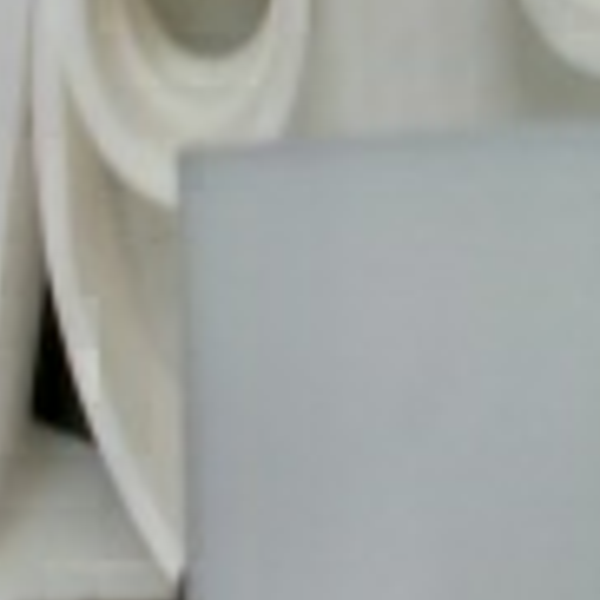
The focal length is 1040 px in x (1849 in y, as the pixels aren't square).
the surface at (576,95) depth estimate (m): 0.155
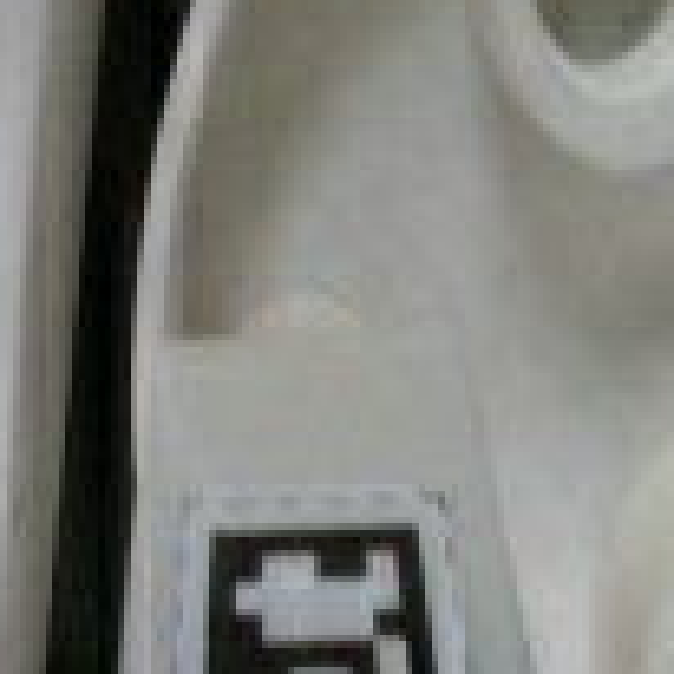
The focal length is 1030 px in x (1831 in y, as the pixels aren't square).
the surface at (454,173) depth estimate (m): 0.142
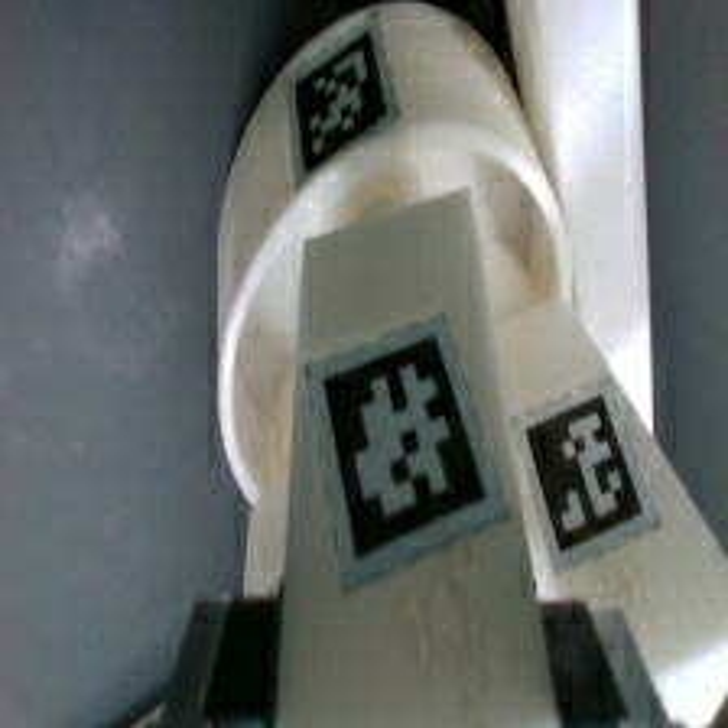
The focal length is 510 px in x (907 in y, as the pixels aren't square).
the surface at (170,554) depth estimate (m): 0.214
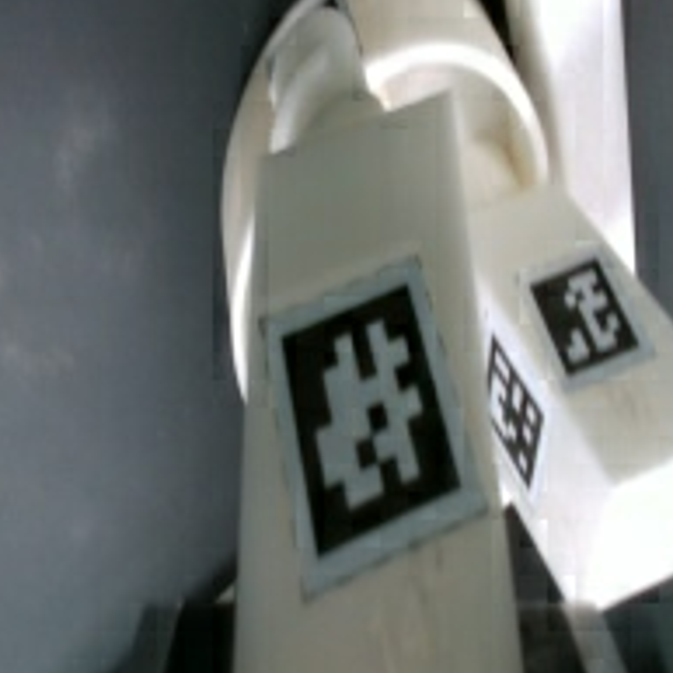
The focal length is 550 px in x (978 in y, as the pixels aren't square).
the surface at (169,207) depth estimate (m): 0.173
